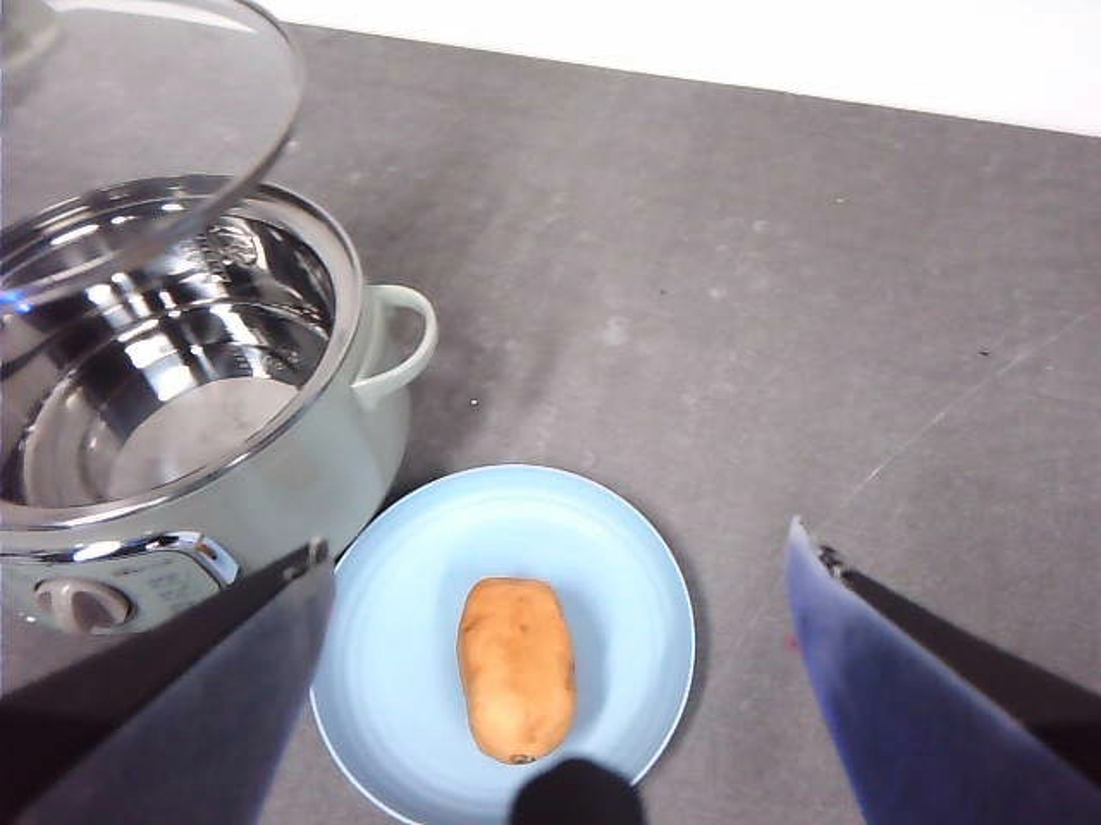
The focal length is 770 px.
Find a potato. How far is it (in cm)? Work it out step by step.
Position in the image: (513, 635)
Edges: (508, 578), (525, 761)
Span in pixels = √((525 - 508)² + (761 - 578)²) = 184 px
Physical span ≈ 8.5 cm
Depth = focal length · physical span / span in pixels = 770 · 8.5 / 184 = 35.6 cm
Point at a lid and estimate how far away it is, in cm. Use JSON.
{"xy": [124, 90], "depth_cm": 76.6}
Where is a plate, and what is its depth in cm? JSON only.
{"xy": [513, 519], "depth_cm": 46.3}
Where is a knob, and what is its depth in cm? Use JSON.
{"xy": [81, 605], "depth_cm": 35.6}
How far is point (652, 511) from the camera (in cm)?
47.2
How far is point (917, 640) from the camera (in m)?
0.10
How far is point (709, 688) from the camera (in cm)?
40.9
